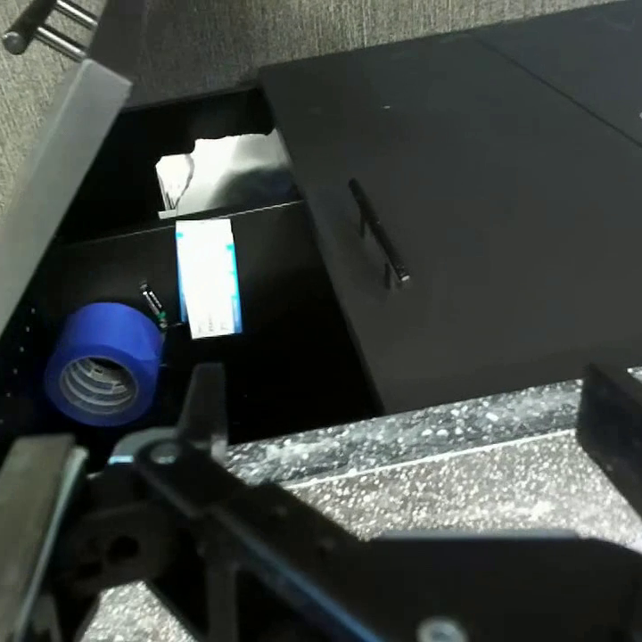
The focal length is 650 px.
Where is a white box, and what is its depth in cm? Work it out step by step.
Location: (208, 280)
Edges: (178, 281), (238, 275)
Apparent span = √((238 − 178)² + (281 − 275)²) = 60 px
Physical span ≈ 6.0 cm
Depth = focal length × physical span ÷ apparent span = 650 × 6.0 ÷ 60 = 65.0 cm
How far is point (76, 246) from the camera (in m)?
0.663
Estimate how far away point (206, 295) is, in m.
0.671
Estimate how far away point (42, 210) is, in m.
0.288
